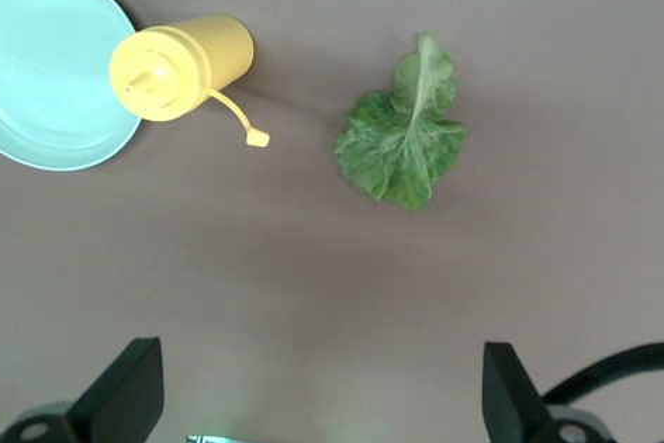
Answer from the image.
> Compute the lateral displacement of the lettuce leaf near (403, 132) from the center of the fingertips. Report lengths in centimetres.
Something like 5.2 cm right.
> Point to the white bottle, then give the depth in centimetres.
I can't answer that: there isn't a white bottle in the photo.
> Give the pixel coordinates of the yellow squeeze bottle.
(176, 68)
